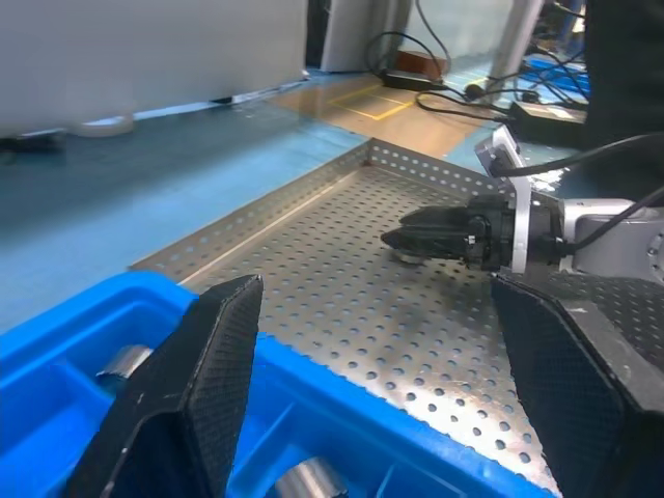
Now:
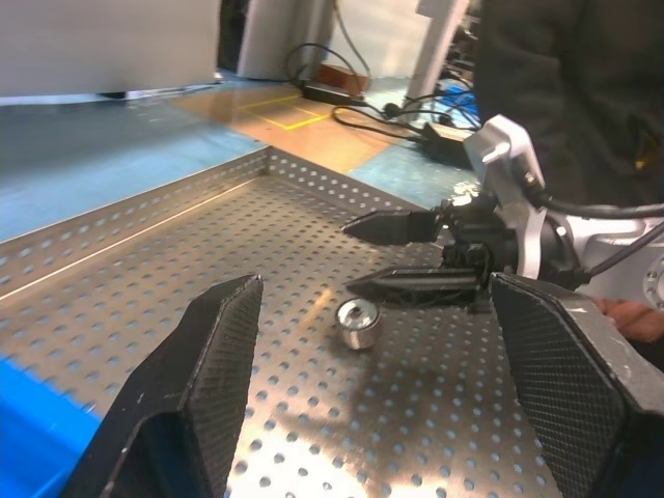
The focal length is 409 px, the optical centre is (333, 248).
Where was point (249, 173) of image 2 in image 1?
[354, 165]
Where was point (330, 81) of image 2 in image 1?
[410, 67]
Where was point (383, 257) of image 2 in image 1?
hidden
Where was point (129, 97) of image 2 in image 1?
[235, 101]
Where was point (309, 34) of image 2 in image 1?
[387, 23]
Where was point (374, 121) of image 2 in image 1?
[456, 105]
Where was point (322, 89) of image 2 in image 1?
[402, 76]
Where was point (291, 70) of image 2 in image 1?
[370, 60]
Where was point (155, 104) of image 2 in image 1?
[257, 105]
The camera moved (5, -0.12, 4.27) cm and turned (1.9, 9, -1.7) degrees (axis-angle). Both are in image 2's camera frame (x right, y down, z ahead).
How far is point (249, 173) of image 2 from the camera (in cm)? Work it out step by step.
In image 1: (354, 165)
Lens distortion: small
With the camera's turn undone = (354, 165) rotated by (-1.9, -9, 1.7) degrees = (292, 178)
Parallax in x = 292 − 249 = 43 px
Pixels from centre = 292 − 333 = -41 px
Depth = (focal length × move right − pixels from centre × move ahead) ÷ parallax = (409 × 5 − (-41) × 4.27) ÷ 43 = (2045 − (-175.07)) ÷ 43 = 2220.07 ÷ 43 = 51.6 cm
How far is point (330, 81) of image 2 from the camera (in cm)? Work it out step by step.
In image 1: (410, 67)
Lens distortion: small
With the camera's turn undone = (410, 67) rotated by (-1.9, -9, 1.7) degrees = (349, 87)
Parallax in x = 349 − 330 = 19 px
Pixels from centre = 349 − 333 = 16 px
Depth = (focal length × move right − pixels from centre × move ahead) ÷ parallax = (409 × 5 − 16 × 4.27) ÷ 19 = (2045 − 68.32) ÷ 19 = 1976.68 ÷ 19 = 104.0 cm
